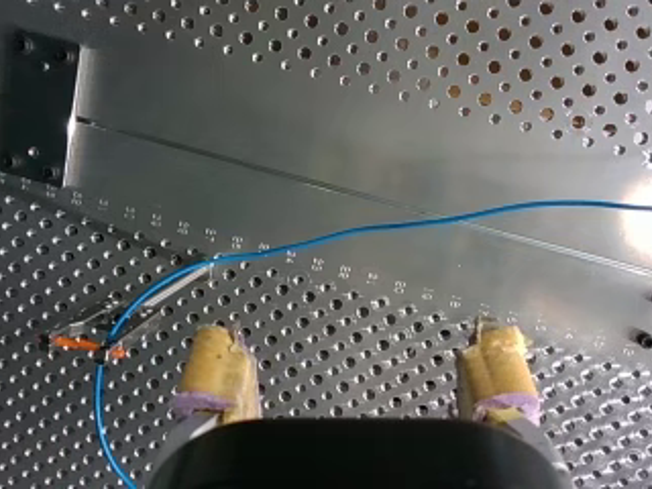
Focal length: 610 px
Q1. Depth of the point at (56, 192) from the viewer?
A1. ~0.452 meters.

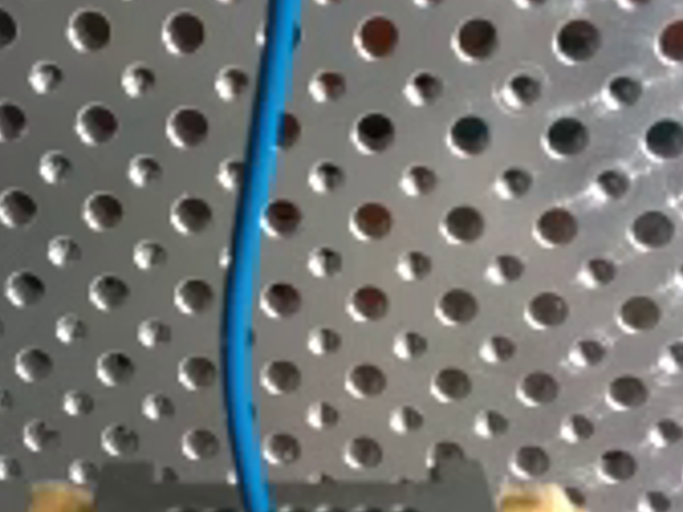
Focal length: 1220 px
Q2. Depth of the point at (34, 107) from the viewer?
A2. ~0.264 meters.

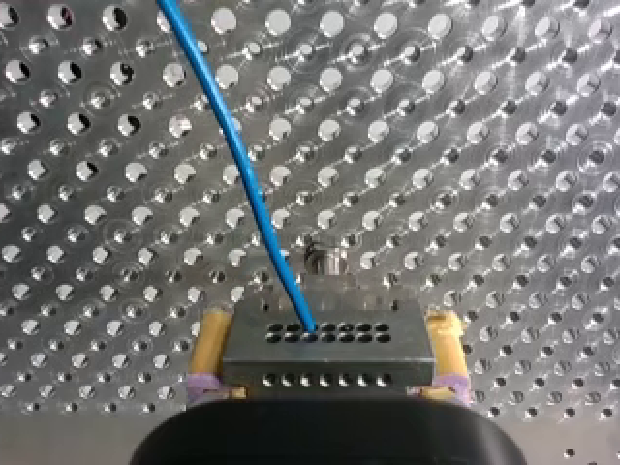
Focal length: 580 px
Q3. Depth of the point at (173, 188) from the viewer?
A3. ~0.247 meters.

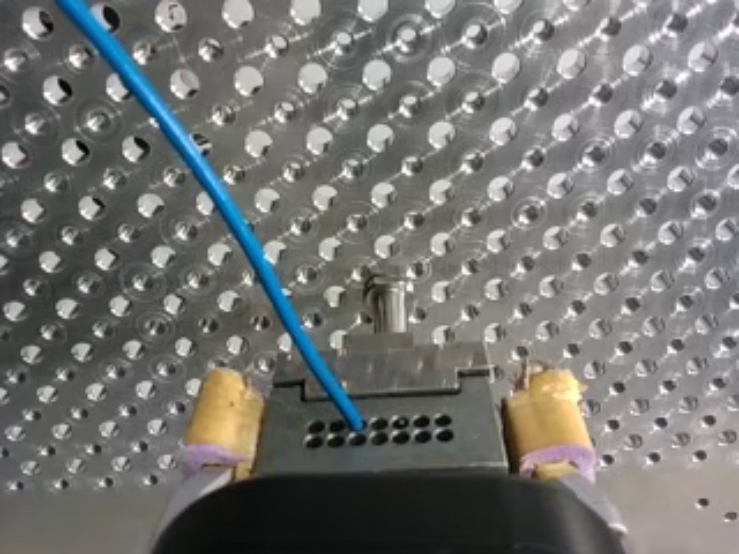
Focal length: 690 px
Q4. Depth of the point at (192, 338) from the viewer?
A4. ~0.267 meters.

